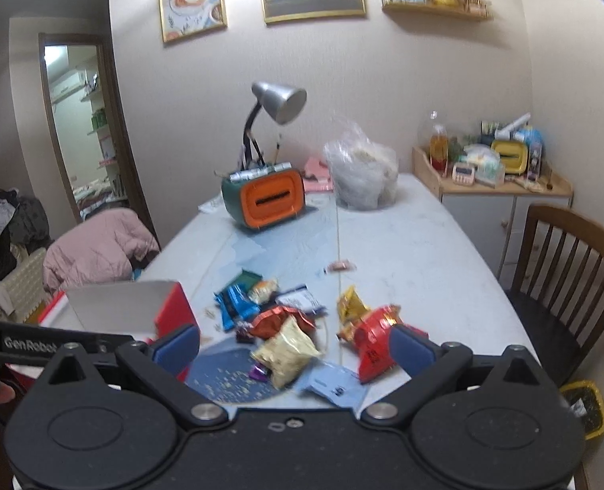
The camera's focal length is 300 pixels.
Where along the depth axis is point (464, 273), counting from the camera, in mm?
That's 510 mm.
Could you estimate how far point (65, 318) is from the camera, in mm?
Estimated at 412 mm.
Guess how far point (480, 41) is from the lens. I need it in mm.
Maybe 820 mm.
How far away does point (159, 388) sit from the point where this was shot, in mm?
Depth: 60 mm.
What's the camera depth reading for point (359, 63), in mm?
It's 954 mm away.
Does point (418, 124) lie beyond 1500 mm of the camera?
no
Along the viewing direction, how far away is point (68, 109), in mm?
I'd estimate 2636 mm.
